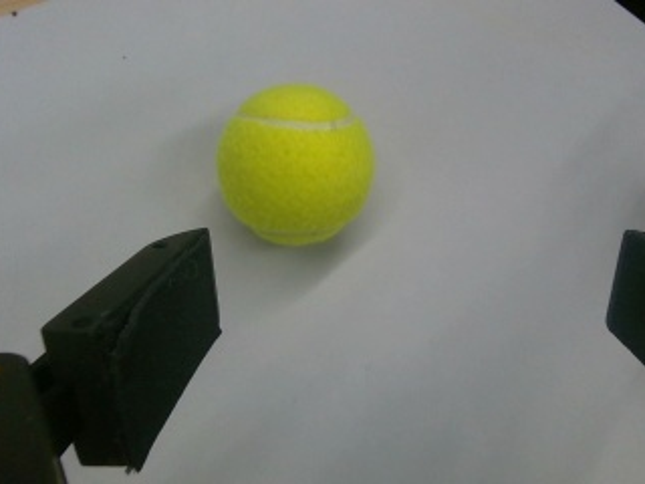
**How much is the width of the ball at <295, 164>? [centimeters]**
6 cm

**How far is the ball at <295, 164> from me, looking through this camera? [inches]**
6 in

